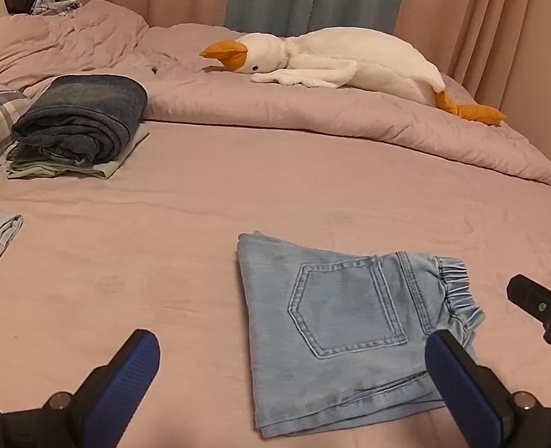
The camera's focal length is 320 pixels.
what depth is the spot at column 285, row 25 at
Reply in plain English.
Maybe 1.223 metres.
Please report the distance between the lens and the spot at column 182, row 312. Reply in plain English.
Approximately 0.292 metres.
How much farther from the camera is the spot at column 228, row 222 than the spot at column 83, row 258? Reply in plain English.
Around 0.080 metres, I think.
